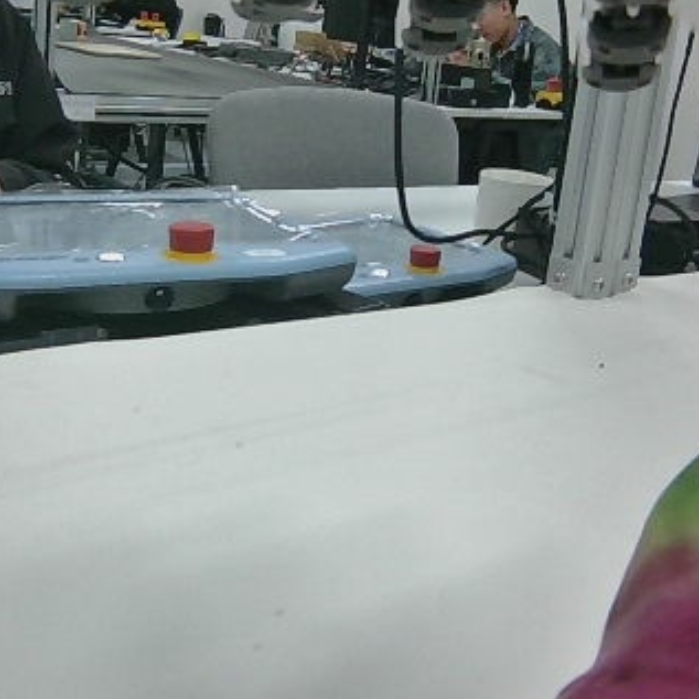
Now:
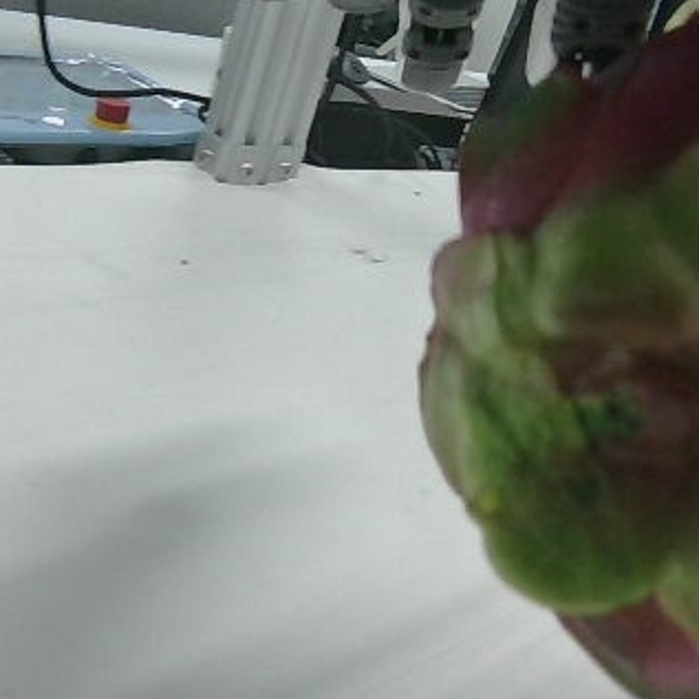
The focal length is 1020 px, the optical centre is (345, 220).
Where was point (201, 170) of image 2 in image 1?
[559, 291]
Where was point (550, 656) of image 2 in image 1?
out of view
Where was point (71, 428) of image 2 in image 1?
[621, 500]
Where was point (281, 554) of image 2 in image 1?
out of view
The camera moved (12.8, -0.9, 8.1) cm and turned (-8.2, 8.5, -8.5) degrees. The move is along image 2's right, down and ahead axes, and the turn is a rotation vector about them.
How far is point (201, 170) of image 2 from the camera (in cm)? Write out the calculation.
Same point in image 1: (559, 291)
Lens distortion: small
With the camera's turn undone = (559, 291) rotated by (8.2, -8.5, 8.5) degrees = (403, 164)
Disparity in x = 403 - 201 = 202 px
Pixels from centre = 403 - 345 = 58 px
Depth = (focal length * move right - pixels from centre * move ahead) / disparity = (1020 * 12.8 - 58 * 8.1) / 202 = (13056 - 469.8) / 202 = 12586.2 / 202 = 62.3 cm
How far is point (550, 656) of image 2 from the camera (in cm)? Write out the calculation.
Same point in image 1: out of view, so can't triangulate
Estimated depth ~ 31.4 cm
